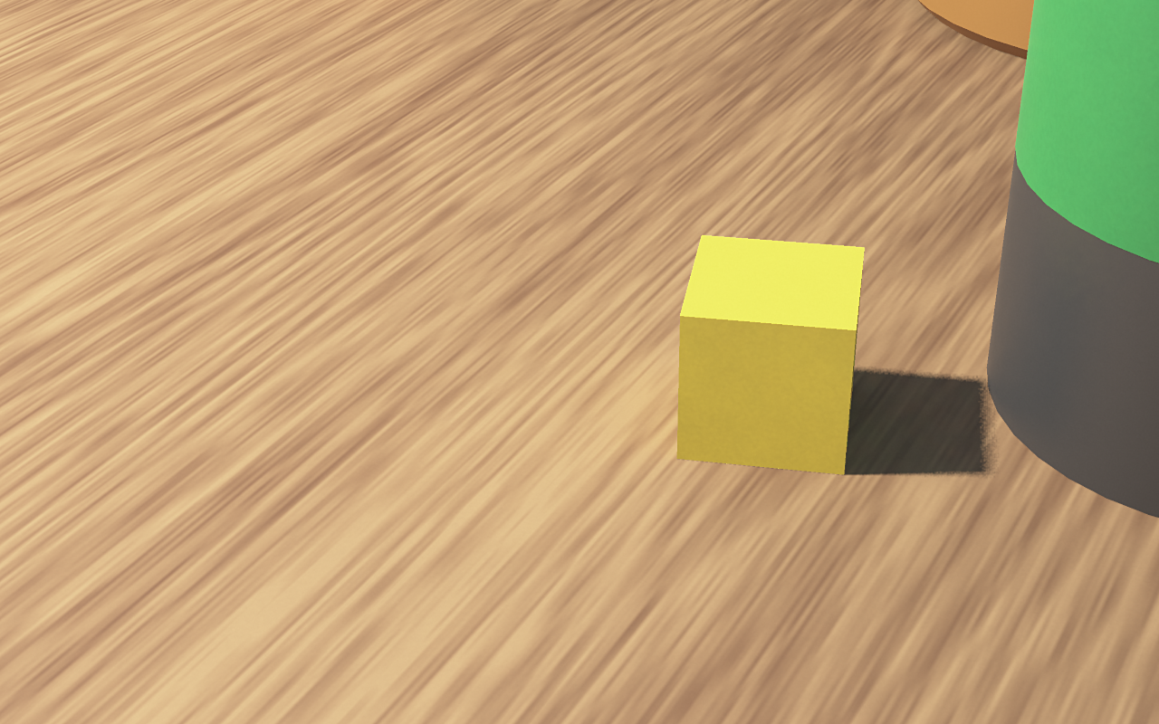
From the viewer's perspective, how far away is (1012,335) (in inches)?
10.55

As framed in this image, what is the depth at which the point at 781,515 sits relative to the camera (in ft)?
0.836

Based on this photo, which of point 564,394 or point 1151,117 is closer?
point 1151,117

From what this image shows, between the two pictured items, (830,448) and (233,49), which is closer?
(830,448)

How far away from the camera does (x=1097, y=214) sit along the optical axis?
0.241 m

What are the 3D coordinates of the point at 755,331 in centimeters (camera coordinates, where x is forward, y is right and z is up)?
(25.3, 2.6, 0.4)

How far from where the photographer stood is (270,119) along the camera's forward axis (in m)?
0.377

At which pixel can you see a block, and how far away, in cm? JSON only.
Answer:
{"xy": [769, 354], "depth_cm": 25.5}

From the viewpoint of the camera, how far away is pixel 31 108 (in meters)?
0.384

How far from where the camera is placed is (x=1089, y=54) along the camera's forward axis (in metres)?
0.234

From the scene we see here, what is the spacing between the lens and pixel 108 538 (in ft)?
0.827

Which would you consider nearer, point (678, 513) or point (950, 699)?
point (950, 699)

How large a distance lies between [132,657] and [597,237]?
5.22 inches

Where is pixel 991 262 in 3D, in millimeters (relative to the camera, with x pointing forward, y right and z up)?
(319, 75, 18)

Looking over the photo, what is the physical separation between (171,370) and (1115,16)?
0.520ft

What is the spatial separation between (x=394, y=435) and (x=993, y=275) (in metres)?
0.115

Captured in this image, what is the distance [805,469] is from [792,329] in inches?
0.96

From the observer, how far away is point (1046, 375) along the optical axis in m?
0.260
